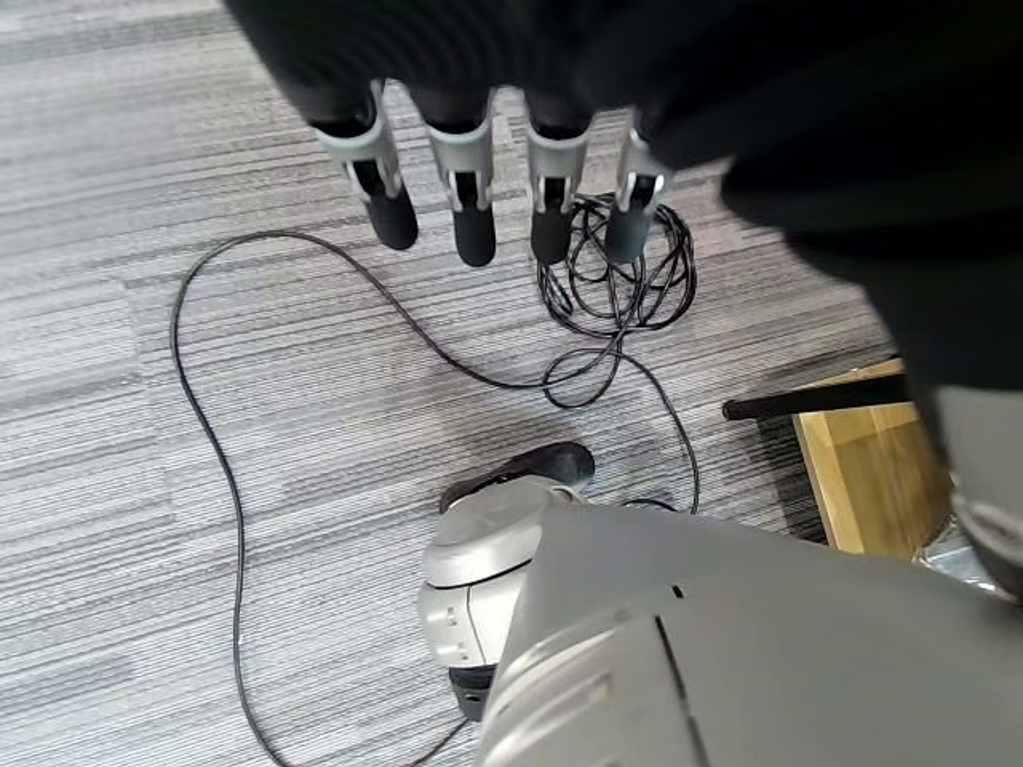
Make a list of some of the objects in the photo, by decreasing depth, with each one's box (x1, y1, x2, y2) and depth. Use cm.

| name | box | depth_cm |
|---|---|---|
| black cable | [169, 195, 700, 767] | 65.9 |
| wooden box | [793, 361, 951, 559] | 59.5 |
| clear plastic bag | [914, 518, 999, 593] | 58.3 |

